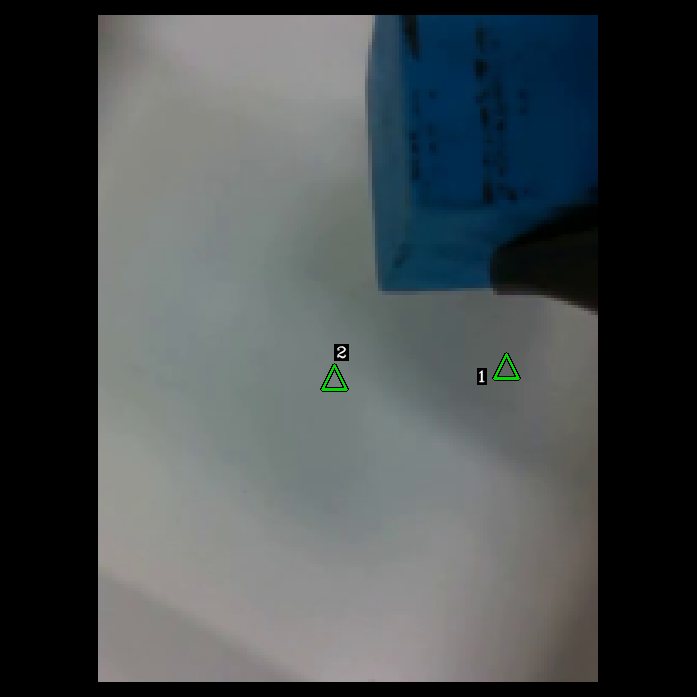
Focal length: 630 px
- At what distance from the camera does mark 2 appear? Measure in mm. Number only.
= 188
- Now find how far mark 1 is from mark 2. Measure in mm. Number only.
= 50
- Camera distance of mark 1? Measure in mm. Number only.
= 174
